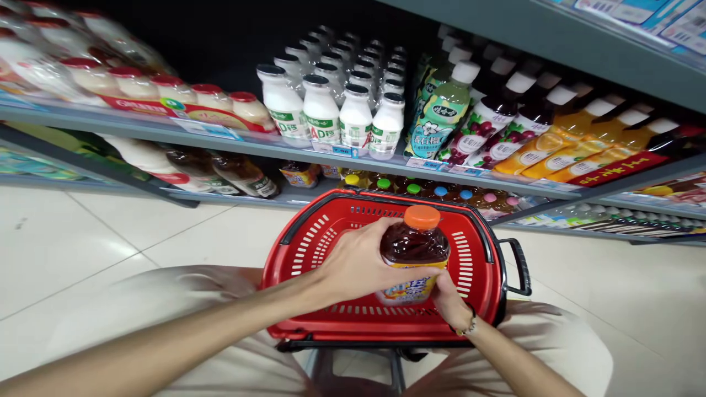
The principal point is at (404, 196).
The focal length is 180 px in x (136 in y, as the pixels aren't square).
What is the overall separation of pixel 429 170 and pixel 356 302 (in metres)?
0.46

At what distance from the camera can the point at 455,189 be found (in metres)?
0.63

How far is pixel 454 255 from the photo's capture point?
548mm

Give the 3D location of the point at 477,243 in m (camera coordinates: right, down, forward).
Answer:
(0.194, 0.166, 0.468)

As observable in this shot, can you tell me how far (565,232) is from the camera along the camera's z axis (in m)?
0.94

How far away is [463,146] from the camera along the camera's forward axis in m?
0.31

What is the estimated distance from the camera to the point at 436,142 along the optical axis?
30.4 cm

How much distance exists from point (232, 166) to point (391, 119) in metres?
0.45

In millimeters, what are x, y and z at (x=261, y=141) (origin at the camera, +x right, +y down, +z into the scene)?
(-254, -131, 311)

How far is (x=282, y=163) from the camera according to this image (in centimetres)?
52.9

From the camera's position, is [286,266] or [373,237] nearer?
[373,237]

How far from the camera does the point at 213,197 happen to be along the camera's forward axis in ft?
1.88

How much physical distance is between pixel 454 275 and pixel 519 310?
192 mm

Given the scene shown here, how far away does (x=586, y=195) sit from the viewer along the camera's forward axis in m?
0.46

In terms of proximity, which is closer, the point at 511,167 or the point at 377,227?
the point at 377,227

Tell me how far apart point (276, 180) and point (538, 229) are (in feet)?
3.77

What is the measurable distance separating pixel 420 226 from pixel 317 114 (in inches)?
10.03

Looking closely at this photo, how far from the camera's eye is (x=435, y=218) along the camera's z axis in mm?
196

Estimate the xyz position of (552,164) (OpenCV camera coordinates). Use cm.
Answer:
(30.8, -8.7, 36.4)

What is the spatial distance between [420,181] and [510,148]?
33.1 centimetres
